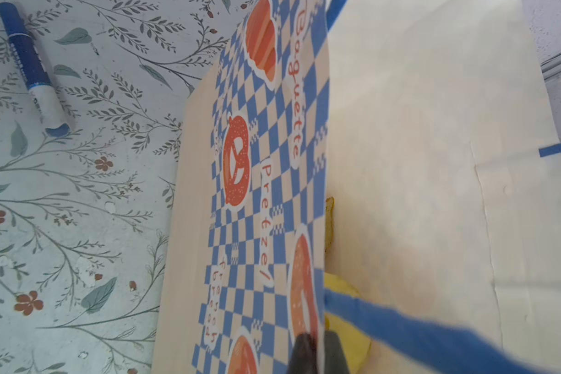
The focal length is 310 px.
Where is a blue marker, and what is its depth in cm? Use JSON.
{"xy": [35, 77], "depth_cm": 28.9}
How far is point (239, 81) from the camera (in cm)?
16.1
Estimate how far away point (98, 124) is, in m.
0.32
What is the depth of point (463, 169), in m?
0.25
